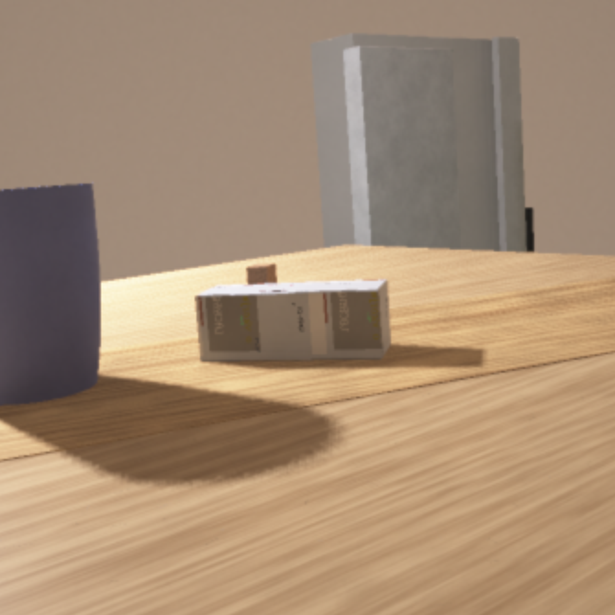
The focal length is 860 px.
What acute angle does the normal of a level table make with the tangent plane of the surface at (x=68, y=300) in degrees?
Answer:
3
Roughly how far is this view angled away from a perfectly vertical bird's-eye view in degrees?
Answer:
80
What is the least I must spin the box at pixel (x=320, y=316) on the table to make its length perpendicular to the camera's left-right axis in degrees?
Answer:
76
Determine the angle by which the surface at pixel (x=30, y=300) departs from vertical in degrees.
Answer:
3
